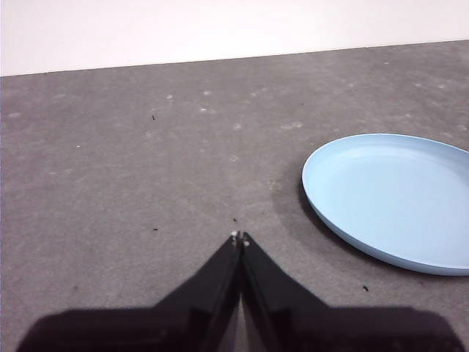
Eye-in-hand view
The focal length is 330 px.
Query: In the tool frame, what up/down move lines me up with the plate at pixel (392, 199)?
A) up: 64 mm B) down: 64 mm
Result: B)
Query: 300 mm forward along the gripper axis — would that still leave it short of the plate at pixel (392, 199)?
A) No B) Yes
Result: A)
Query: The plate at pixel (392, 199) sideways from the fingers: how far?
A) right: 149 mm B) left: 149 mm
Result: A)
